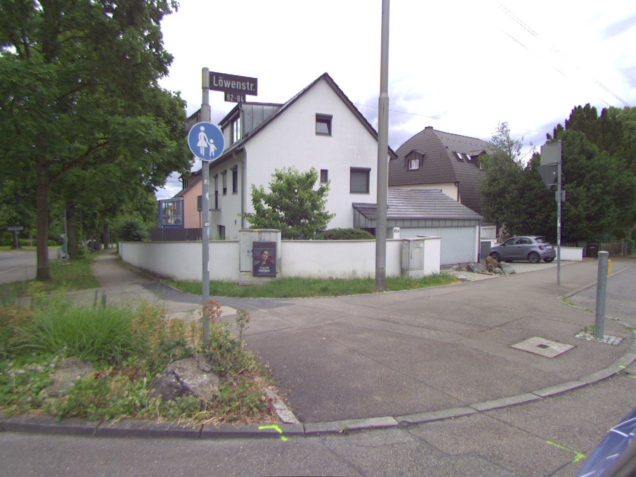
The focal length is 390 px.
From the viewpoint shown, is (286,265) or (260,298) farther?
(286,265)

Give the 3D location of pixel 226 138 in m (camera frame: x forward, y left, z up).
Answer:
(4.47, 1.05, 1.10)

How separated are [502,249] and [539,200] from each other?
6.52m

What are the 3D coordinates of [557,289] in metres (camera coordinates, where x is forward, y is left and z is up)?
(10.41, -6.16, -1.28)

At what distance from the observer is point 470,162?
113ft

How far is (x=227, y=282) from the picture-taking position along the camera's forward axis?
10118mm

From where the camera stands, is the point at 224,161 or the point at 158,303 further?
the point at 224,161

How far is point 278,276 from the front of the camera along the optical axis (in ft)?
33.6

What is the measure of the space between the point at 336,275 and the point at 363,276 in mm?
720

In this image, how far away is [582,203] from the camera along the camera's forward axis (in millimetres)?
25056

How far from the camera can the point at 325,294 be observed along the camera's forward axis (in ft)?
28.8

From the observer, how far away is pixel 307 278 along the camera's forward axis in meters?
10.1

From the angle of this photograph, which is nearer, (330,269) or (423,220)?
(330,269)

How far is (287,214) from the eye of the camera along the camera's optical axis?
13541 millimetres

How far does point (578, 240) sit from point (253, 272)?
83.1 ft

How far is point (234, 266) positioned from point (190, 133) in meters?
7.15

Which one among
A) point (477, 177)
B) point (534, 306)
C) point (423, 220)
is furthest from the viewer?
point (477, 177)

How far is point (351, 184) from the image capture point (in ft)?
66.5

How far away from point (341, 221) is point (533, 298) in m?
12.0

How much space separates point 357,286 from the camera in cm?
943

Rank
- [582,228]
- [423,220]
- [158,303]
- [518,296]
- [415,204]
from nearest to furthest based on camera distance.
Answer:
1. [158,303]
2. [518,296]
3. [423,220]
4. [415,204]
5. [582,228]

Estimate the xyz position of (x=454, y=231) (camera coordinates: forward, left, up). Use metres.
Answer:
(22.73, -7.73, 0.36)

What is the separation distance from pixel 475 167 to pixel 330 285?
2957 centimetres
